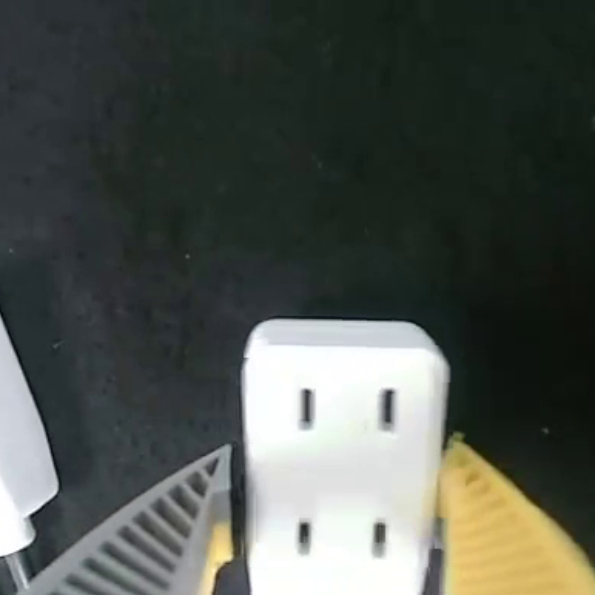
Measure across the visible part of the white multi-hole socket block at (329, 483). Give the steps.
Real span: about 3.1 cm
Endpoints: (247, 483), (433, 483)
Span in pixels = 433 - 247 = 186 px
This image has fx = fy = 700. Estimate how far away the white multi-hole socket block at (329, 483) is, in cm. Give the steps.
Depth = focal length * real span / span in pixels = 700 * 3.1 / 186 = 11.7 cm
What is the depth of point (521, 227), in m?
0.12
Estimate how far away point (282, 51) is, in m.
0.12
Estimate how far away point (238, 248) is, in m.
0.13
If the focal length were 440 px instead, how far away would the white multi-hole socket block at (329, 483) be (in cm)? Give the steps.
Depth = focal length * real span / span in pixels = 440 * 3.1 / 186 = 7.3 cm
